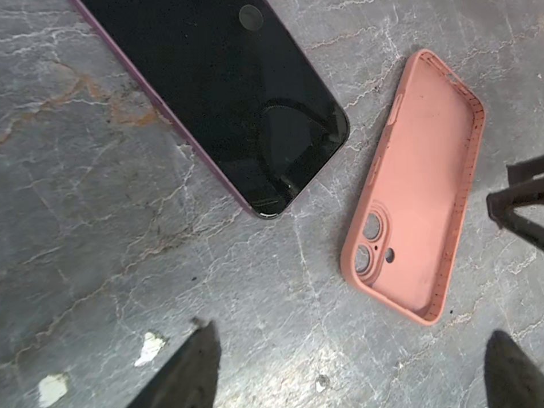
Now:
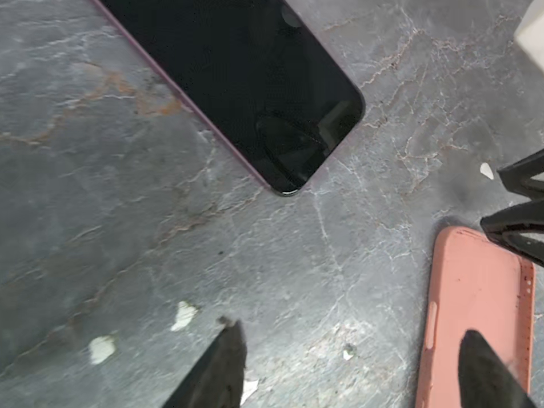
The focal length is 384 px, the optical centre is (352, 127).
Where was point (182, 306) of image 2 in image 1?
[148, 337]
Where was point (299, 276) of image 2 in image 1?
[275, 303]
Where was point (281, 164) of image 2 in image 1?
[264, 185]
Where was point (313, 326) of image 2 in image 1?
[287, 356]
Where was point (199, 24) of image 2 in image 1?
[184, 31]
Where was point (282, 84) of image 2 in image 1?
[268, 100]
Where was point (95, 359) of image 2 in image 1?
[43, 401]
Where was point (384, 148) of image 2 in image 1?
[365, 171]
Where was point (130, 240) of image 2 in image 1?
[93, 264]
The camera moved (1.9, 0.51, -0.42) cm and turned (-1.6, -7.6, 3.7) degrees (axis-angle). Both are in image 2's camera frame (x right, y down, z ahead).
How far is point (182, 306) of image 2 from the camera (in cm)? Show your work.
Same point in image 1: (148, 337)
Lens distortion: small, but non-square pixels can throw off triangulation
Depth by eye ≈ 16.2 cm
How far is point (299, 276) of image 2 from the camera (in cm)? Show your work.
Same point in image 1: (275, 303)
Lens distortion: small, but non-square pixels can throw off triangulation
Depth by eye ≈ 18.7 cm
